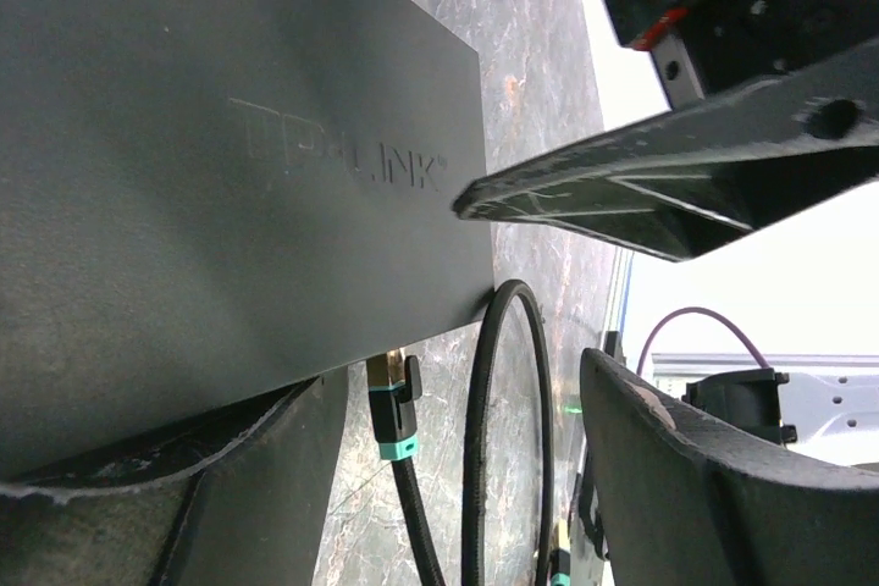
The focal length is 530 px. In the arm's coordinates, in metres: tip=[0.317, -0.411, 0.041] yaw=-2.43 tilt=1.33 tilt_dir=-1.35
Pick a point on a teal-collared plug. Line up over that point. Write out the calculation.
Teal-collared plug: at (396, 385)
Where the gripper would land: (418, 361)
Gap right in the picture ≈ -0.008 m
Gap up in the picture ≈ -0.006 m
Picture right, in the arm's axes = (cos(yaw), sin(yaw)) = (cos(-2.43), sin(-2.43)) = (-0.757, -0.653)
Picture up, in the arm's axes = (-sin(yaw), cos(yaw)) = (0.653, -0.757)
Move = gap right · picture right + gap up · picture up = -0.008 · (-0.757, -0.653) + (-0.006) · (0.653, -0.757) = (0.002, 0.010) m
Target = tip + move = (0.317, -0.411) + (0.002, 0.010) = (0.319, -0.401) m
Distance to move = √(0.002² + 0.010²) = 0.010 m
Lined up before moving (within 0.02 m)? 0.010 < 0.02, so yes
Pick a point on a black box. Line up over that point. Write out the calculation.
Black box: at (216, 153)
Where the gripper would land: (418, 361)
Gap right in the picture ≈ -0.076 m
Gap up in the picture ≈ 0.034 m
Picture right, in the arm's axes = (cos(yaw), sin(yaw)) = (cos(-2.43), sin(-2.43)) = (-0.757, -0.653)
Picture up, in the arm's axes = (-sin(yaw), cos(yaw)) = (0.653, -0.757)
Move = gap right · picture right + gap up · picture up = -0.076 · (-0.757, -0.653) + 0.034 · (0.653, -0.757) = (0.080, 0.024) m
Target = tip + move = (0.317, -0.411) + (0.080, 0.024) = (0.397, -0.387) m
Distance to move = √(0.080² + 0.024²) = 0.084 m
Lined up before moving (within 0.02 m)? 0.084 ≥ 0.02, so no
